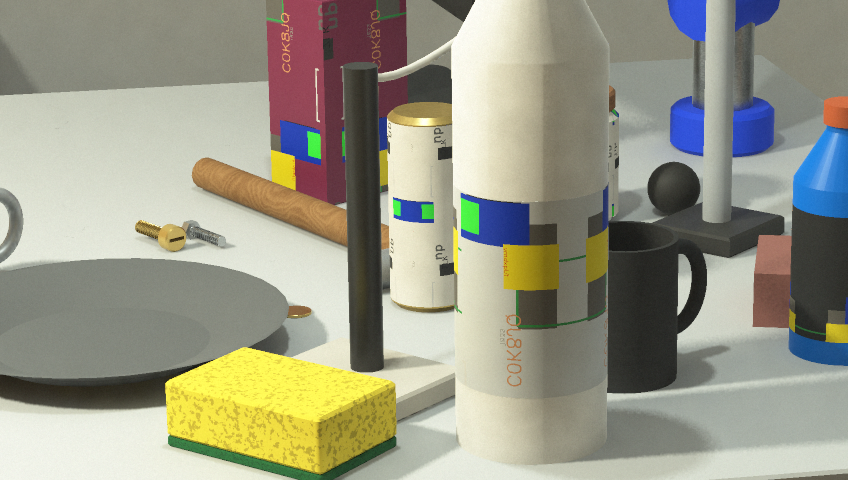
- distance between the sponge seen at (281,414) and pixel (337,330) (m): 0.26
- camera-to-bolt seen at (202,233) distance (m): 1.87
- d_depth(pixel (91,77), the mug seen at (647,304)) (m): 2.91
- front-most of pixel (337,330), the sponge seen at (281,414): sponge seen at (281,414)
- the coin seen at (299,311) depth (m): 1.71
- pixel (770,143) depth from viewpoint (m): 2.09
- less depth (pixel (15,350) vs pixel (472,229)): pixel (472,229)
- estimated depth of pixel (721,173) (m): 1.84
